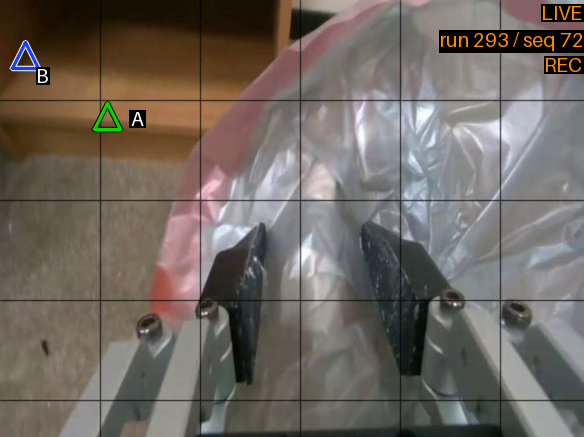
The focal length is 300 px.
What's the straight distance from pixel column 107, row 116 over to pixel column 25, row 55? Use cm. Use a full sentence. The direct distance between pixel column 107, row 116 and pixel column 25, row 55 works out to 14.8 centimetres.
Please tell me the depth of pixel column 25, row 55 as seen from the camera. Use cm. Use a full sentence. Along the camera's viewing axis, pixel column 25, row 55 is 44.1 centimetres out.
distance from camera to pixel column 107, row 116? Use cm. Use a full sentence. Seen from the camera, pixel column 107, row 116 lies at a depth of 43.0 centimetres.
